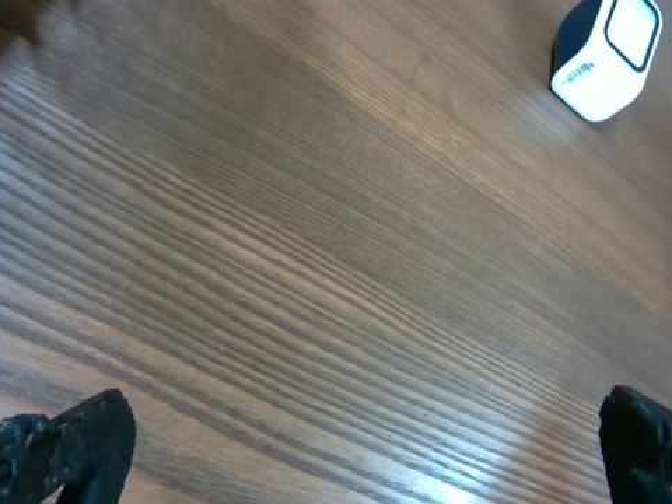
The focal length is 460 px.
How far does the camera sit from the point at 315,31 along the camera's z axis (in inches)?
12.99

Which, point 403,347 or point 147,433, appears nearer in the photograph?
point 147,433

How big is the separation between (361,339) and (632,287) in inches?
12.90

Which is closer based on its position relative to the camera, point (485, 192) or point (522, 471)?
point (522, 471)

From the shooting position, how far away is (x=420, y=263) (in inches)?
12.12

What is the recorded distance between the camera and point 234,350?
232mm

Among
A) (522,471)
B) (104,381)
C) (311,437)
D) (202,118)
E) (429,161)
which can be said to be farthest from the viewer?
(429,161)

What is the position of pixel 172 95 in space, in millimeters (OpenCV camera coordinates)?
(-90, -87, 259)

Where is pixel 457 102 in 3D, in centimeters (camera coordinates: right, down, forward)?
(10.5, -12.9, 38.5)

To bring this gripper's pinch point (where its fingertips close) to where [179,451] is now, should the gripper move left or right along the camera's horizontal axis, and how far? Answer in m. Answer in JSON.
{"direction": "left", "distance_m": 0.075}

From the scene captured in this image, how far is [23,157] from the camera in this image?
215 millimetres

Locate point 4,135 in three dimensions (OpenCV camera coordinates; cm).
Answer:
(-14.8, -5.3, 21.4)

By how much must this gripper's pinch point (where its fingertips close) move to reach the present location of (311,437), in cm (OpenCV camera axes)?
(-1.9, 6.2, 14.1)

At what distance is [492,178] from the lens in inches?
14.85

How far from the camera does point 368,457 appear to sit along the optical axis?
24.7cm

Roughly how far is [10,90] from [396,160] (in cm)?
22.3

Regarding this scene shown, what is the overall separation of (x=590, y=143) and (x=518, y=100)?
0.12m

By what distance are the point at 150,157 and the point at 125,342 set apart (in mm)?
95

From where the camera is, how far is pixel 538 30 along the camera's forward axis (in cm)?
50.6

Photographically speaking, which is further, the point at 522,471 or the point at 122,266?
the point at 522,471

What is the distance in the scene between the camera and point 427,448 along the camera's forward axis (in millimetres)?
266

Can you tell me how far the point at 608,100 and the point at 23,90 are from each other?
505 mm

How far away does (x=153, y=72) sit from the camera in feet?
0.85

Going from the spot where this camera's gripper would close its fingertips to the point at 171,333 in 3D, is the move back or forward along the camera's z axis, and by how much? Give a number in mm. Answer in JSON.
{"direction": "forward", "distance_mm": 125}

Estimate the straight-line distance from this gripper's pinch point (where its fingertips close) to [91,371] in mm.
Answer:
154

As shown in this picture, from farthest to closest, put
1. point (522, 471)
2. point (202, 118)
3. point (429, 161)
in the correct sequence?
point (429, 161)
point (522, 471)
point (202, 118)
